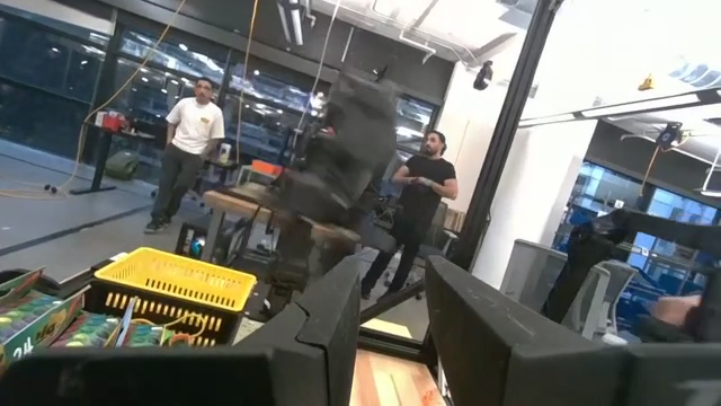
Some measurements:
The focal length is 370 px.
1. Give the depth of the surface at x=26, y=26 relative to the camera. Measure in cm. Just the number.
358.0
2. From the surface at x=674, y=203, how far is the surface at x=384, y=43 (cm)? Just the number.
398.4
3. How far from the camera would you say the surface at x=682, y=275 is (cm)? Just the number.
399.0
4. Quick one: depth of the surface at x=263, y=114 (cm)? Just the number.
412.8
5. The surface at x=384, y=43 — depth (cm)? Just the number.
432.4
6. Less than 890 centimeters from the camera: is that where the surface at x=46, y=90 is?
yes
